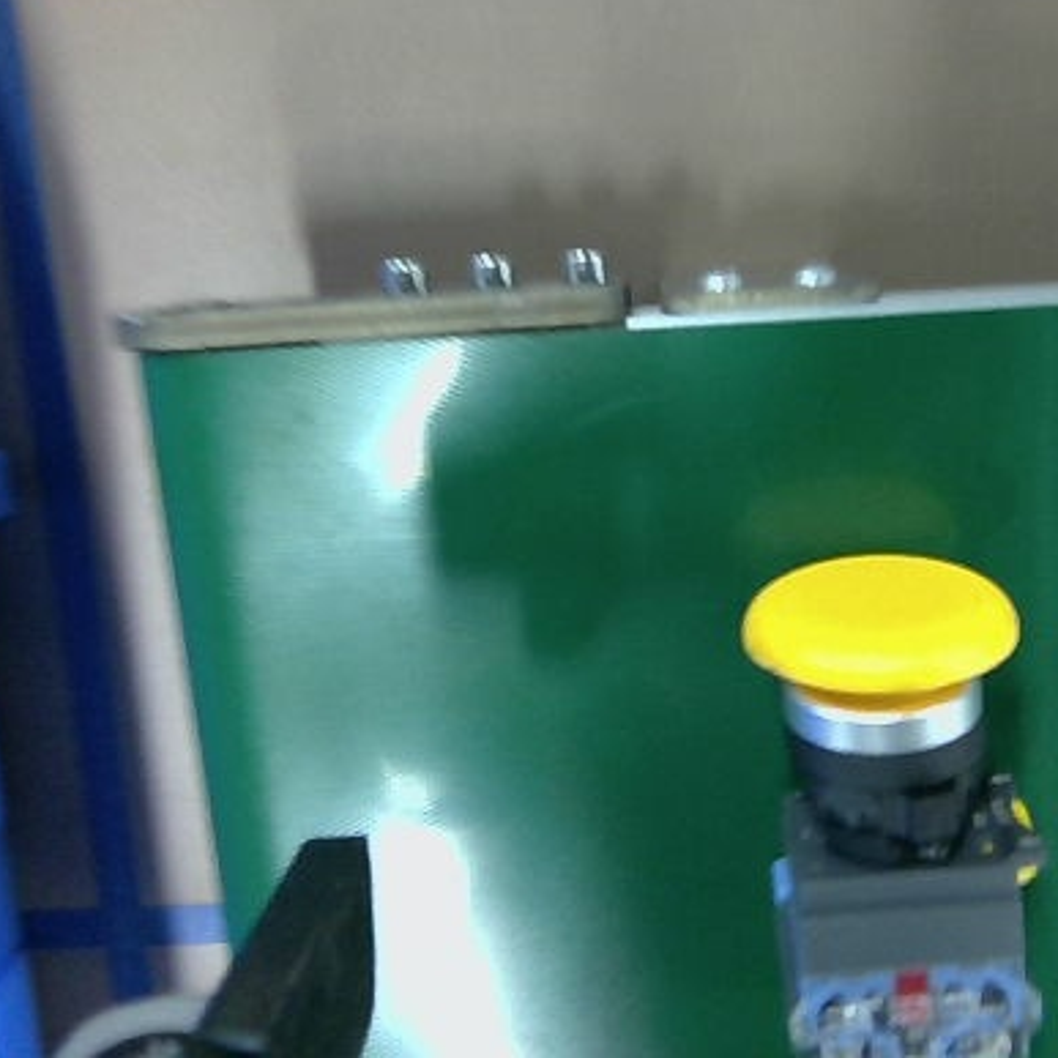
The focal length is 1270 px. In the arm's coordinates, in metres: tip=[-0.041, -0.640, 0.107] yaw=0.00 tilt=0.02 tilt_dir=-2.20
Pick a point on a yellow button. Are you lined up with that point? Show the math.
Yellow button: at (848, 627)
Spot straight below the gripper: (753, 719)
Error right in the picture ≈ 0.015 m
Error up in the picture ≈ 0.019 m
Picture right, in the arm's axes = (cos(yaw), sin(yaw)) = (cos(0.00), sin(0.00)) = (1.000, 0.000)
Picture up, in the arm's axes = (-sin(yaw), cos(yaw)) = (0.000, 1.000)
Move = error right * picture right + error up * picture up = 0.015 * (1.000, 0.000) + 0.019 * (0.000, 1.000) = (0.015, 0.019) m
Target = tip + move = (-0.041, -0.640) + (0.015, 0.019) = (-0.026, -0.621) m
Length of the move = sqrt(0.015^2 + 0.019^2) = 0.024 m
Lined up (within 0.02 m)? 0.024 >= 0.02, so no
